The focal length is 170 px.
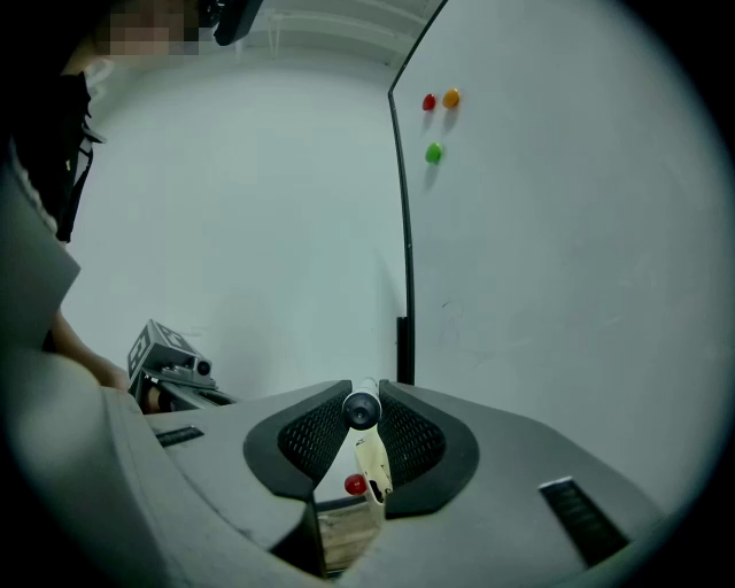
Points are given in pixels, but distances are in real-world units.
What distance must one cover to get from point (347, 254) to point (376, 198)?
0.33 metres

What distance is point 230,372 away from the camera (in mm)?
521

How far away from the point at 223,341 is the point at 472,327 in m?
0.75

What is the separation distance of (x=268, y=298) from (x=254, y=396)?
1.283ft

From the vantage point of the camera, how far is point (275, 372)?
1.902 feet

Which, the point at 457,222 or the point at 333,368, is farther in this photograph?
the point at 333,368

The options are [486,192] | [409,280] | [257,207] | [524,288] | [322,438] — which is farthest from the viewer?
[257,207]

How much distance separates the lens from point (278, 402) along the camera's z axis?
6.8cm

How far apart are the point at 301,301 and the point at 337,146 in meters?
0.81

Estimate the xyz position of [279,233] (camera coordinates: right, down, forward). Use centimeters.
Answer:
(-34.6, -23.0, 62.8)

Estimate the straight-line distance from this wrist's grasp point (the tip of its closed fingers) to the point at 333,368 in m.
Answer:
0.62

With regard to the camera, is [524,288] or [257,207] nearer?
[524,288]

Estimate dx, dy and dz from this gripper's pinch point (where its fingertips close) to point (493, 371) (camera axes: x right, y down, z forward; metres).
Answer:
(0.122, 0.020, 0.023)

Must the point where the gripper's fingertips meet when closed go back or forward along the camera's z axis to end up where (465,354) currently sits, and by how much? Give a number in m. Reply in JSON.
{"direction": "forward", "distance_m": 0.057}

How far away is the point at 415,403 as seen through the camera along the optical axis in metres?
0.07

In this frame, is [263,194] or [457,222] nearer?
[457,222]

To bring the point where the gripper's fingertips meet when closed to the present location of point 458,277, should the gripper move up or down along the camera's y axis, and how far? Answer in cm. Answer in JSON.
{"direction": "up", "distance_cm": 6.9}

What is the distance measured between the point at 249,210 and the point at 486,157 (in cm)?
78.1

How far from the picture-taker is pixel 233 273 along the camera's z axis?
0.56 metres

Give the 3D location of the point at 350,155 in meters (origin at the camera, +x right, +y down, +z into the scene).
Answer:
(-0.084, -0.704, 0.761)

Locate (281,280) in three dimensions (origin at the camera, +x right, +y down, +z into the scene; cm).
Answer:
(-32.3, -4.2, 62.0)

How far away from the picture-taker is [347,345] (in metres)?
0.68

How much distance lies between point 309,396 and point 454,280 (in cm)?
17.8

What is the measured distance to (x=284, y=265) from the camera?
0.63 meters

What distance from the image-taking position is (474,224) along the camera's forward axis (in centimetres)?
15.2

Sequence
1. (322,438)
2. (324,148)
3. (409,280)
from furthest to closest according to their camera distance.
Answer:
(324,148) > (409,280) > (322,438)

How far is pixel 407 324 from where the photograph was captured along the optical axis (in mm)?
274
